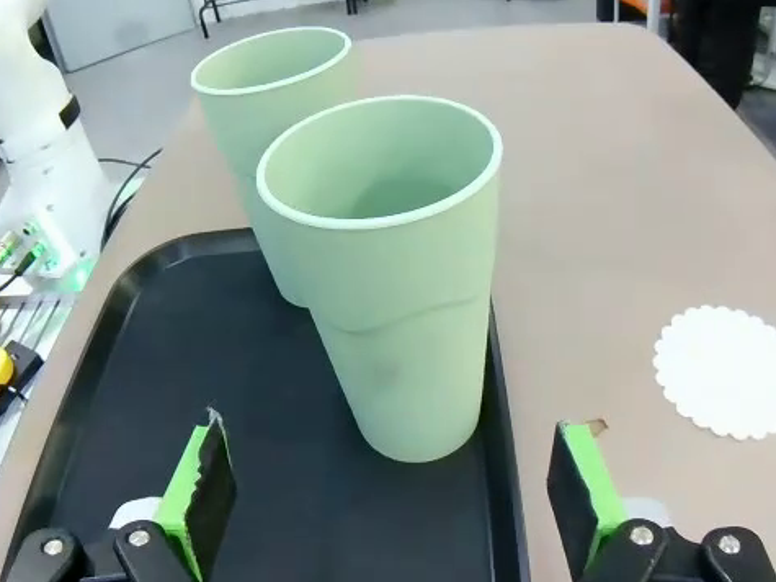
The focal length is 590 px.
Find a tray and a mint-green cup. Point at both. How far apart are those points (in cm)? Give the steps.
Tray: at (343, 537), depth ≈ 26.0 cm
Mint-green cup: at (379, 188), depth ≈ 25.2 cm
Gap across the image ≈ 16.1 cm
Depth gap = 26.0 - 25.2 = 0.8 cm
Distance = √(gap across the image² + depth gap²) = √(16.1² + 0.8²) = 16.1 cm
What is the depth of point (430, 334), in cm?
21.3
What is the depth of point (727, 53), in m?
1.721
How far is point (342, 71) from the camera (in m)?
0.277
